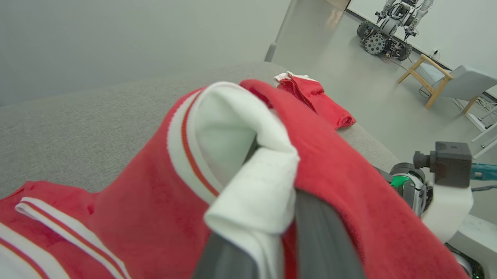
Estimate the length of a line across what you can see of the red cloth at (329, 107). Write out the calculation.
Actual size ≈ 17.7 cm
Edge pixels: (289, 79), (352, 124)
Size in the image = √((352 − 289)² + (124 − 79)²) = 77 px
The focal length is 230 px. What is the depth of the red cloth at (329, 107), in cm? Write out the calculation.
Depth = focal length × actual size / size in the image = 230 × 17.7 / 77 = 52.9 cm
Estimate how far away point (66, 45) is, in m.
0.511
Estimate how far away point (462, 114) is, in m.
2.640
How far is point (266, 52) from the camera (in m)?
1.111
